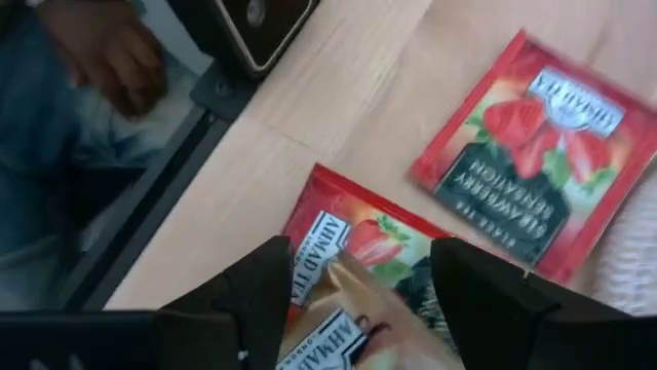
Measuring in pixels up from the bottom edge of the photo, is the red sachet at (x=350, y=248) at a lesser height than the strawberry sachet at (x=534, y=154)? yes
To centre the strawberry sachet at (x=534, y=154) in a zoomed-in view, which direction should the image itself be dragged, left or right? left
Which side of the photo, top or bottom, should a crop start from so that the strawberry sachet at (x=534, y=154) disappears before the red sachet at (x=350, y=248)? top
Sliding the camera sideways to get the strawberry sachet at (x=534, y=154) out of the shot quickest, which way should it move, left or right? left
